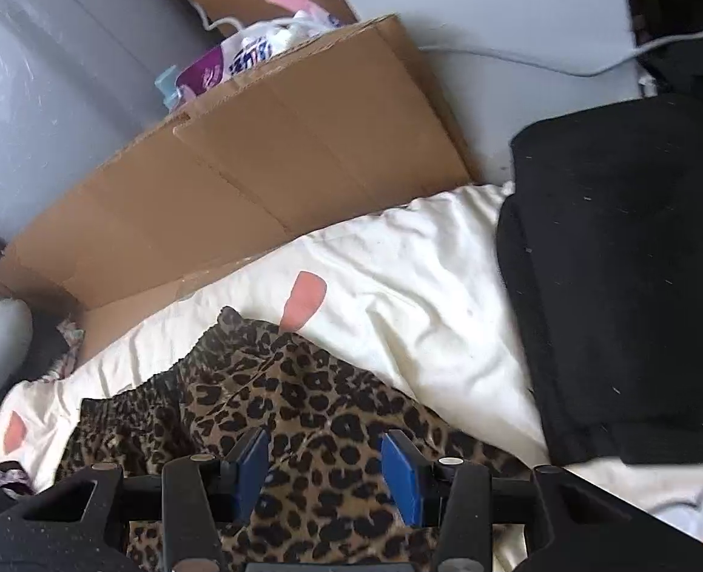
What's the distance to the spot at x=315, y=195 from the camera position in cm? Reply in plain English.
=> 48.7 centimetres or so.
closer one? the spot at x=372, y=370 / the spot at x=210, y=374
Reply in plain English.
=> The spot at x=372, y=370 is closer to the camera.
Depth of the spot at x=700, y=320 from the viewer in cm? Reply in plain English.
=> It's about 23.6 centimetres away.
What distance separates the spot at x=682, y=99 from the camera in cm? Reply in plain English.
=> I'd estimate 30.9 centimetres.
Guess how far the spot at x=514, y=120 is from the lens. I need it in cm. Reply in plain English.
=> It's 39.7 centimetres away.
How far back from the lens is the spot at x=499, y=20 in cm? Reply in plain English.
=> Approximately 32.2 centimetres.
